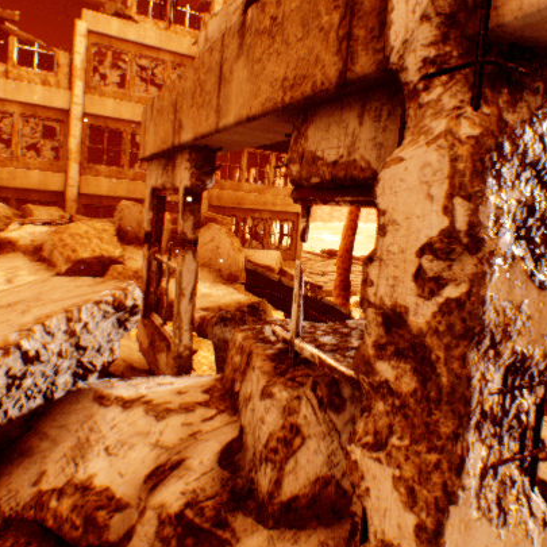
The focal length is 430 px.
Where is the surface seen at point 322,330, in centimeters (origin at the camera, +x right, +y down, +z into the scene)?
(33, 36, 285)

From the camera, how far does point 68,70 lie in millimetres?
15615

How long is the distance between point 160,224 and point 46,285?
5.24 ft

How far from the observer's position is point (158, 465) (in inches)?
97.6

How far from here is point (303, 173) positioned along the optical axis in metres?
2.07

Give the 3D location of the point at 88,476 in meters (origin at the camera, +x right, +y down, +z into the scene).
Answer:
(-1.03, 1.12, 2.59)

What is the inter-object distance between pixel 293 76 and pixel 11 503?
2904 millimetres

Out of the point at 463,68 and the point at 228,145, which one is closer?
the point at 463,68

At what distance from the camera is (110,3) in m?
16.1

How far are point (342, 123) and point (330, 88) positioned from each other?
0.16m

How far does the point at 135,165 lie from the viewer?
2431cm

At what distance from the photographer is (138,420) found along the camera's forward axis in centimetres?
280

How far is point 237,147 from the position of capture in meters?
3.54

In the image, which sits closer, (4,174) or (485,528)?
(485,528)

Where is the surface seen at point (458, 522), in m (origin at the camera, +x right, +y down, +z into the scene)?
(0.49, 0.65, 1.18)

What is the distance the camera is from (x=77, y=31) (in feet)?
50.3

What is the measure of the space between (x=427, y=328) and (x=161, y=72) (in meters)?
22.3

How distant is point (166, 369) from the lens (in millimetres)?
4506

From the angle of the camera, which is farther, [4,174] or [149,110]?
[4,174]

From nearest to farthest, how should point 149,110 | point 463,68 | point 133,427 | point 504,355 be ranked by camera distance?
point 463,68, point 504,355, point 133,427, point 149,110

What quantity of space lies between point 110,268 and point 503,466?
10785 mm

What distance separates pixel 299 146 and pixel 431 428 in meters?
1.43

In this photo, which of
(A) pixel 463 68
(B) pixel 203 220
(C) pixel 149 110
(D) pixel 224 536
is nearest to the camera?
(A) pixel 463 68
